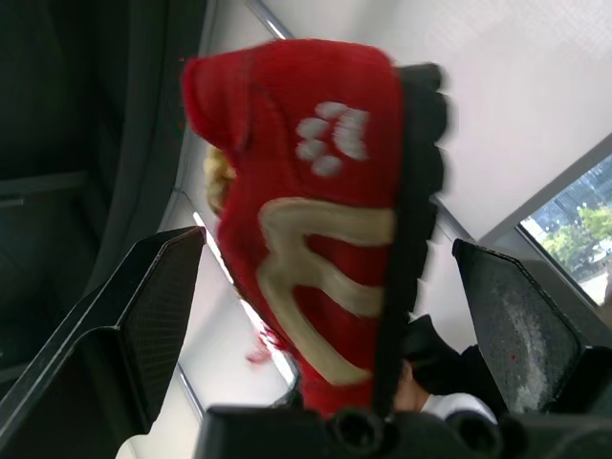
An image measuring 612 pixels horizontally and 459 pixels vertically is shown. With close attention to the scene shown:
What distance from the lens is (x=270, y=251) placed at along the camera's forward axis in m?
0.120

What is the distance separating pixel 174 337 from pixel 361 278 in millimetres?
55

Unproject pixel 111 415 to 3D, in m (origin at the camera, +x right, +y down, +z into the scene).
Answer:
(-0.035, 0.033, 0.065)

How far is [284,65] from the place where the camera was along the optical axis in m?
0.103

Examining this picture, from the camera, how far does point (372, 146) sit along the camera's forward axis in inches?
3.88

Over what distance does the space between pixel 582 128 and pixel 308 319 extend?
34.83 inches

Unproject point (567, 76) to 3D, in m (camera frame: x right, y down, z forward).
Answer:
(0.533, -0.313, 0.755)

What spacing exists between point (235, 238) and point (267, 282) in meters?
0.018

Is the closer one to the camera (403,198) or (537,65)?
(403,198)

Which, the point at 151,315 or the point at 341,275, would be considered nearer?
the point at 151,315

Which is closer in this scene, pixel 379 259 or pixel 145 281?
pixel 145 281

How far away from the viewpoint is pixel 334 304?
12.0 centimetres

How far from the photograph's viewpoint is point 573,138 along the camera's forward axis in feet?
2.543

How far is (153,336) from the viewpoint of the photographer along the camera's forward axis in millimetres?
74

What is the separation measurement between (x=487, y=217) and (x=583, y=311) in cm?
90.9

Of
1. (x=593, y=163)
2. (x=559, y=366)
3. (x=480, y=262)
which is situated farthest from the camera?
(x=593, y=163)

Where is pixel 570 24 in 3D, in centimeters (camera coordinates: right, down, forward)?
(52.3, -40.8, 73.3)

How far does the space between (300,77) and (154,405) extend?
0.086m

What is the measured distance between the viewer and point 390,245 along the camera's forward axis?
0.107 meters

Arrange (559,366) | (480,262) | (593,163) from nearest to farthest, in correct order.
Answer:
(559,366), (480,262), (593,163)

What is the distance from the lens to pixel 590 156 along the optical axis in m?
0.770

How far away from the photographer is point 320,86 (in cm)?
10.1

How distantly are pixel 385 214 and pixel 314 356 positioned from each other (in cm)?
5.6
